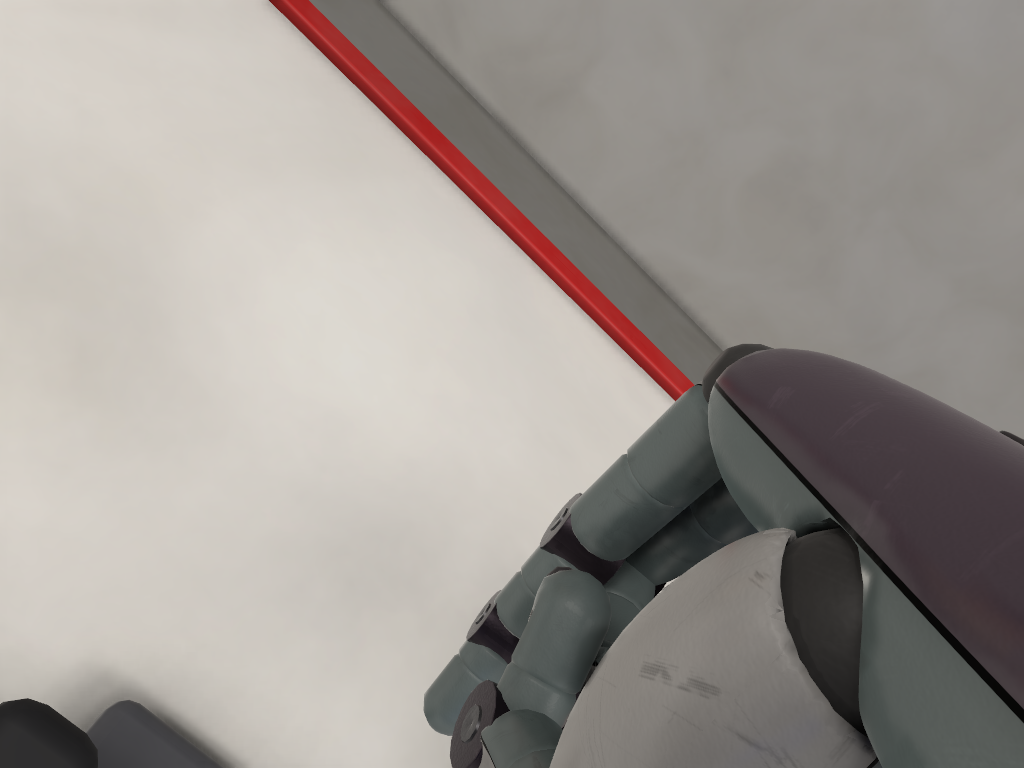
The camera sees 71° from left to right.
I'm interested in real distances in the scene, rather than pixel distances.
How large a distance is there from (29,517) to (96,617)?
0.05 meters

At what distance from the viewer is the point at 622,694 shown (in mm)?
85

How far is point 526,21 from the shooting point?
2.39m

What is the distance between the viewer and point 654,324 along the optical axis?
8.307 feet

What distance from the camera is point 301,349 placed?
44.1cm

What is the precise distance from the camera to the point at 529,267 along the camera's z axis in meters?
0.67

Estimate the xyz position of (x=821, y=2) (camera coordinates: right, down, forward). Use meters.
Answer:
(0.899, -1.108, 2.101)

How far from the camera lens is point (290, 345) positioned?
43.7 centimetres

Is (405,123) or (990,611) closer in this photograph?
(990,611)

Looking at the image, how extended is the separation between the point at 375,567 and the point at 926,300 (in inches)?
100.63

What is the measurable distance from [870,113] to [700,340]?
91.6 centimetres

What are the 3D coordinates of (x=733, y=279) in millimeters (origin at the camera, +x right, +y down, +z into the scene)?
(804, -379, 2624)

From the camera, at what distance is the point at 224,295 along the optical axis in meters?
0.42

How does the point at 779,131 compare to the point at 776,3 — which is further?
the point at 779,131

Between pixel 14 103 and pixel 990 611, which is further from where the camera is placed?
pixel 14 103

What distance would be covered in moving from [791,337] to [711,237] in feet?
1.59

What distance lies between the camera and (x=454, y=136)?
91.98 inches

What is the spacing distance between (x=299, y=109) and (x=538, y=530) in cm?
37.5

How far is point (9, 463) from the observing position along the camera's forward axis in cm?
30.6

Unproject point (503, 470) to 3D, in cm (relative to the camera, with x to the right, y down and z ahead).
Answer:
(-0.6, 6.0, 49.8)

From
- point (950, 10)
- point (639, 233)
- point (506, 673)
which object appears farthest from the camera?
point (639, 233)

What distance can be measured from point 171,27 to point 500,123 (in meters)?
2.19

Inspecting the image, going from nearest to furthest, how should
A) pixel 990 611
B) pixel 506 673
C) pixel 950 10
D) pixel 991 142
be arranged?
1. pixel 990 611
2. pixel 506 673
3. pixel 950 10
4. pixel 991 142
